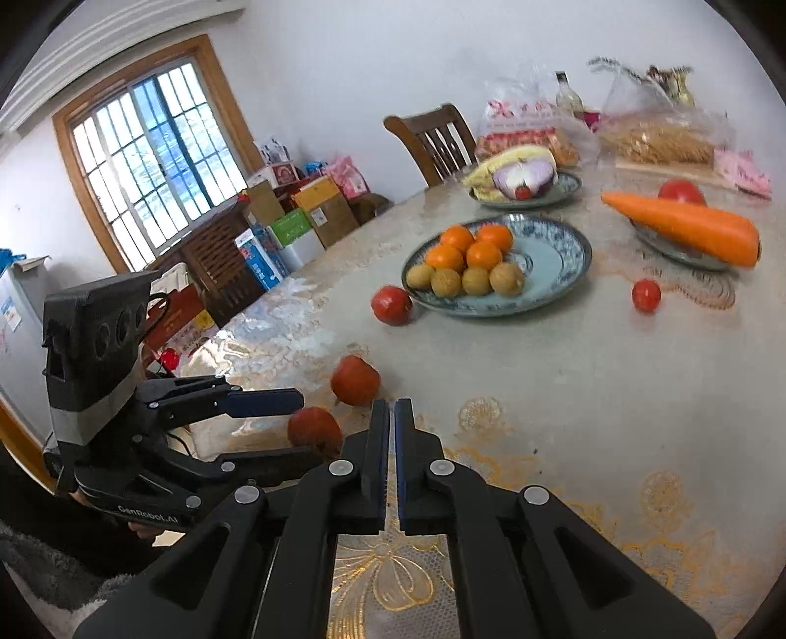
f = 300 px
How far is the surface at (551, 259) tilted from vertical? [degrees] 86°
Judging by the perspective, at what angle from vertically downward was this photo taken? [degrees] 57°
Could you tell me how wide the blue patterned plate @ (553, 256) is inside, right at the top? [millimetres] 161 millimeters
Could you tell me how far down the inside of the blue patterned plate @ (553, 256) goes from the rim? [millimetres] 13 millimeters
